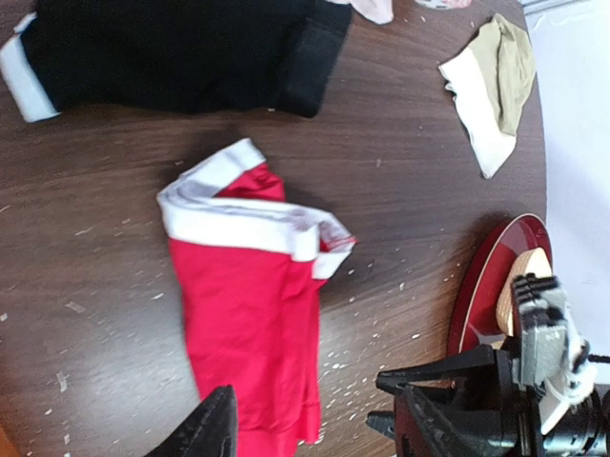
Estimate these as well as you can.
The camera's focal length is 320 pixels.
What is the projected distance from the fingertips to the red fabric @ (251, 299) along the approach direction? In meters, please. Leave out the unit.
0.108
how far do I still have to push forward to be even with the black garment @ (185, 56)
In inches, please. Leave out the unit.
5.4
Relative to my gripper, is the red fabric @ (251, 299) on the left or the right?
left
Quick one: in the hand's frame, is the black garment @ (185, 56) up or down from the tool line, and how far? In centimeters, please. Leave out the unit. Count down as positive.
-11.9
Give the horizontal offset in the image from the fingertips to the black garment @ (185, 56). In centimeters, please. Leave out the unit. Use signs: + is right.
-8.4
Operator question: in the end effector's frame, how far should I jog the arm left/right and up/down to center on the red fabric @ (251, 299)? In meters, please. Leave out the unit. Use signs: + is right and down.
-0.045, 0.038
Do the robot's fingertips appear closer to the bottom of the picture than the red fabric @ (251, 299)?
yes
